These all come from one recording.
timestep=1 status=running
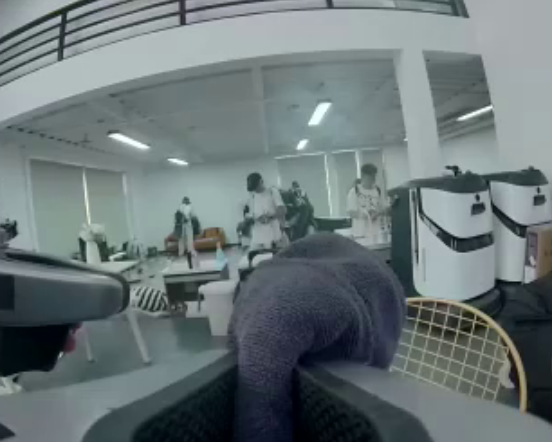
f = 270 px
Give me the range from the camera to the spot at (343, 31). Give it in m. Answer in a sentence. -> The camera is 2.27 m from the spot at (343, 31).
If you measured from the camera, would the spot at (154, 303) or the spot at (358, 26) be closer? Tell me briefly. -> The spot at (358, 26), I think.
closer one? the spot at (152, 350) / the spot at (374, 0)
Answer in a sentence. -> That would be the spot at (152, 350).
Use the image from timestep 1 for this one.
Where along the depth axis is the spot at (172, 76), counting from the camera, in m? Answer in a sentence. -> The spot at (172, 76) sits about 2.44 m away.
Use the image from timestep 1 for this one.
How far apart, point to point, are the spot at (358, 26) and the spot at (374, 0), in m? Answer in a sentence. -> I get 0.60 m.
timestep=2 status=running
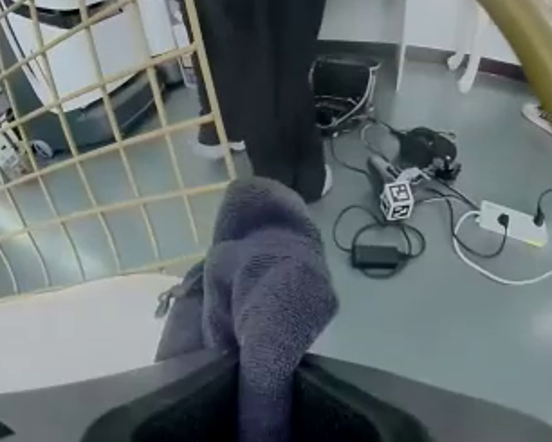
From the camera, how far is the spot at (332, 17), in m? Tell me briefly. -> Looks like 1.58 m.
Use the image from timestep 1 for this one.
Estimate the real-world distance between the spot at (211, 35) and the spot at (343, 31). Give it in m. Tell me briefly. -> Looks like 1.24 m.
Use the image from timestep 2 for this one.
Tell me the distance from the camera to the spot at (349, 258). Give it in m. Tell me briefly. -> Depth: 0.72 m.
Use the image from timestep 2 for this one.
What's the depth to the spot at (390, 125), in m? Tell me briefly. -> Depth: 1.12 m.
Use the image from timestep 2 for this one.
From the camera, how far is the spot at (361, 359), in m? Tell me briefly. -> About 0.56 m.
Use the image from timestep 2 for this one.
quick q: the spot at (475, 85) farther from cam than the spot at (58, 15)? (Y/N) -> Y.
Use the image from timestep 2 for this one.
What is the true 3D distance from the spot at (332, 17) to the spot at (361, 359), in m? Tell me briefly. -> 1.98 m or so.
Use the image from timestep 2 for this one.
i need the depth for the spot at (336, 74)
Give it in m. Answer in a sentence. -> I'd say 1.22 m.
